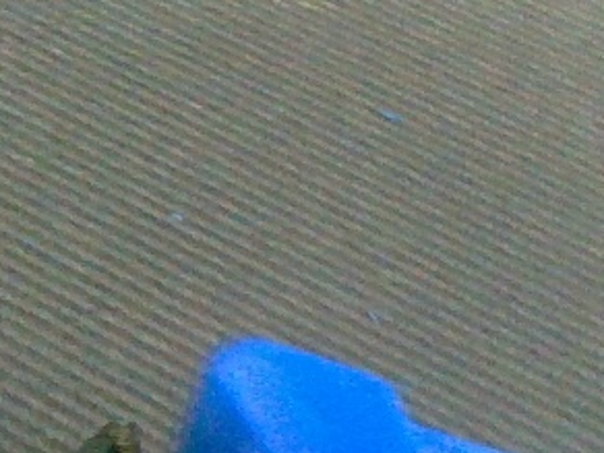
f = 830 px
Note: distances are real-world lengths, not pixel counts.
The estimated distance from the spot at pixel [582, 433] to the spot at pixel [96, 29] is 106 mm.
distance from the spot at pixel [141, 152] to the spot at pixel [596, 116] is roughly 82 mm
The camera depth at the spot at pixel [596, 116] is 151 mm.
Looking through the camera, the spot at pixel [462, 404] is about 130 mm away.
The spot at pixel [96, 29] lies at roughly 148 mm from the camera.
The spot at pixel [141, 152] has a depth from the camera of 139 mm.
